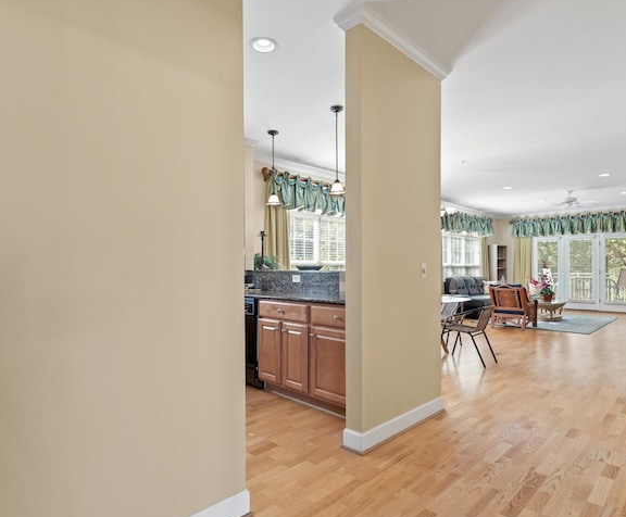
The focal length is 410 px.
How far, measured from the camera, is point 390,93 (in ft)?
9.35

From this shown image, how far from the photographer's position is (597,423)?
9.95ft

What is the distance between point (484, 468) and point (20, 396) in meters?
2.31

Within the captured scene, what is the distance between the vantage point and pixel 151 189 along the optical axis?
164 cm

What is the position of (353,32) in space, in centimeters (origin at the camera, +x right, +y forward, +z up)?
(26, 264, 145)

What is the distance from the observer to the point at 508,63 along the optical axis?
332 cm

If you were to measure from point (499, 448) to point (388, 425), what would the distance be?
70cm

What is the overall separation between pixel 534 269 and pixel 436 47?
1035 centimetres

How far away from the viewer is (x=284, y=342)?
11.6ft

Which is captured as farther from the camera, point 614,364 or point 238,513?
point 614,364

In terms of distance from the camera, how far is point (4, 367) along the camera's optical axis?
1300 millimetres

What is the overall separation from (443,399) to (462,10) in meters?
2.99

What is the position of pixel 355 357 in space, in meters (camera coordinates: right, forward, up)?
(0.27, 2.61, -0.64)

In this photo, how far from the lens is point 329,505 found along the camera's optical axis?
1.99 metres

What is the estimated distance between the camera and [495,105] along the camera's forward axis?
4.19m

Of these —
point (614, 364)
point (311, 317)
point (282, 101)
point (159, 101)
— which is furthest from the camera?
point (614, 364)

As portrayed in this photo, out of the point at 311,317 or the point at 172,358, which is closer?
the point at 172,358

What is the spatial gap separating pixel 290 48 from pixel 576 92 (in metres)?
2.75

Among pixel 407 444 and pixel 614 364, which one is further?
pixel 614 364

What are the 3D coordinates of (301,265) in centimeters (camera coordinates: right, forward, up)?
(-18, 625, -11)

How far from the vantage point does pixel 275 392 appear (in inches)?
149

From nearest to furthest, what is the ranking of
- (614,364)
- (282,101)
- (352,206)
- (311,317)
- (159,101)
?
(159,101)
(352,206)
(311,317)
(282,101)
(614,364)

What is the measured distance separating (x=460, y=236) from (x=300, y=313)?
341 inches
